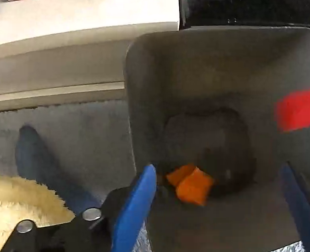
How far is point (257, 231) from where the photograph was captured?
16.8cm

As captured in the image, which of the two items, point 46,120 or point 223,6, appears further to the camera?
point 46,120

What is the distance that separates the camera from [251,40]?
195 millimetres

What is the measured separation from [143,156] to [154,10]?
131 mm

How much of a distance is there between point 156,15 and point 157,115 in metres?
0.09

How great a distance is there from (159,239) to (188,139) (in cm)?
8.0

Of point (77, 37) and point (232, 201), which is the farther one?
point (77, 37)

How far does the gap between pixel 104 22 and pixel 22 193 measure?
0.20 meters

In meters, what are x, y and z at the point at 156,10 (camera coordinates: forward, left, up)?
(0.210, 0.003, 0.105)

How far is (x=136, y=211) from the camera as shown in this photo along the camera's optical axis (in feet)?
0.31

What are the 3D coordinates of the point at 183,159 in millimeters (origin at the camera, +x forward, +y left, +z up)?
(184, -21, -25)

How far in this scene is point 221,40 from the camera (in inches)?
7.71

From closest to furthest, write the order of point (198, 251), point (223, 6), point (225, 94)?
1. point (198, 251)
2. point (225, 94)
3. point (223, 6)

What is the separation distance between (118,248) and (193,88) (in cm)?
14.4

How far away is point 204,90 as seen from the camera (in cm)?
19.1

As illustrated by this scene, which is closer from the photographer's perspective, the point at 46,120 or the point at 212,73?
the point at 212,73

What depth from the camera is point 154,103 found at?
18.9cm

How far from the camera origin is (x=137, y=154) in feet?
0.59

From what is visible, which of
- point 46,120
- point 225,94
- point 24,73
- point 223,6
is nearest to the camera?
point 225,94

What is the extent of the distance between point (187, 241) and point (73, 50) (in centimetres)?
20.9

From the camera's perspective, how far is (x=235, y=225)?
170 mm

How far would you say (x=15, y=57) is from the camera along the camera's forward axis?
0.792ft

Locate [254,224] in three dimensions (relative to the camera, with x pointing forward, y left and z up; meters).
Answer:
(0.170, -0.072, -0.079)
